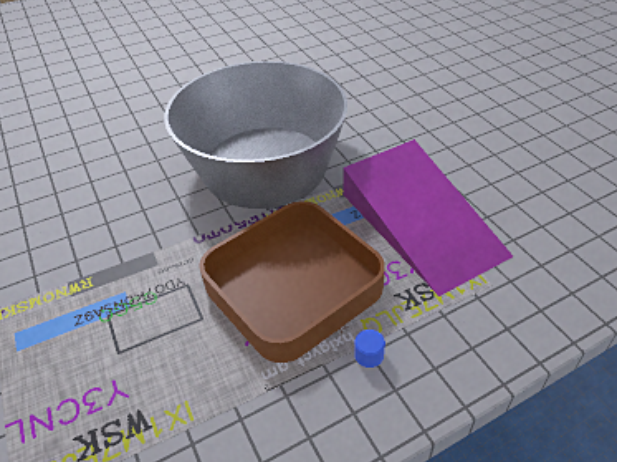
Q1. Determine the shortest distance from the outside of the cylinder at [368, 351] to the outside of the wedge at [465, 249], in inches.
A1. 3

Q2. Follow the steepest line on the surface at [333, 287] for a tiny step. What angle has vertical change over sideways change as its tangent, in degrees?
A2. 0

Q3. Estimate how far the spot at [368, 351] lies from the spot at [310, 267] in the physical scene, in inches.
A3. 5

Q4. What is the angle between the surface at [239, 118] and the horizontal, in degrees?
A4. 73

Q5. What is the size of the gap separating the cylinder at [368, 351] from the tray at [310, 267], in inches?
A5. 1

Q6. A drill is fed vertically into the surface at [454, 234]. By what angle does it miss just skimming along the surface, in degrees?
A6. 77

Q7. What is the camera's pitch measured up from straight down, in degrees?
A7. 45

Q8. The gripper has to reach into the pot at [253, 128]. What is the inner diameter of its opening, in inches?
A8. 8

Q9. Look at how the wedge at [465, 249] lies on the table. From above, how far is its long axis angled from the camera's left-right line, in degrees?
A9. 61

